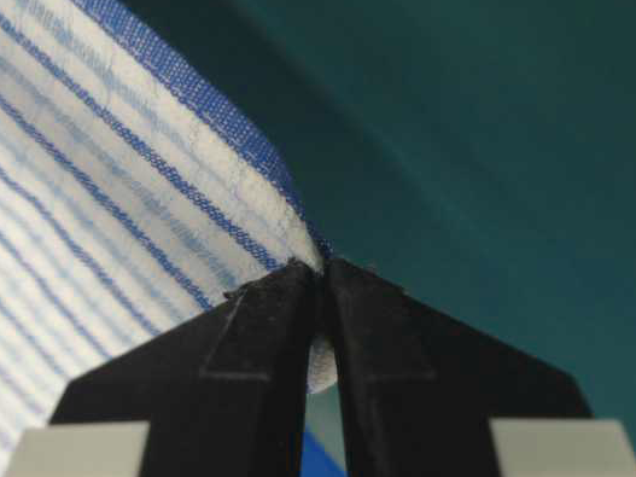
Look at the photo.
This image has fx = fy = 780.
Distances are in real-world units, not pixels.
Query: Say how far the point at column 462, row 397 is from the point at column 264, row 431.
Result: 0.021 metres
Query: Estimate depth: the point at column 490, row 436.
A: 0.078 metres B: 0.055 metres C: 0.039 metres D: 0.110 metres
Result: A
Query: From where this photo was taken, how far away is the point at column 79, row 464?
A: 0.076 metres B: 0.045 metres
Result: A
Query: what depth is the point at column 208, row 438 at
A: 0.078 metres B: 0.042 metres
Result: A
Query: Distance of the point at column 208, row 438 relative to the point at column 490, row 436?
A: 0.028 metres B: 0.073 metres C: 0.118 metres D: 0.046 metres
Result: A
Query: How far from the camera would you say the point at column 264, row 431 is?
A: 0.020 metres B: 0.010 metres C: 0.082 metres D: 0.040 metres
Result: C
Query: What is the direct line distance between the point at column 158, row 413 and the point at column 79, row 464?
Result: 0.009 metres
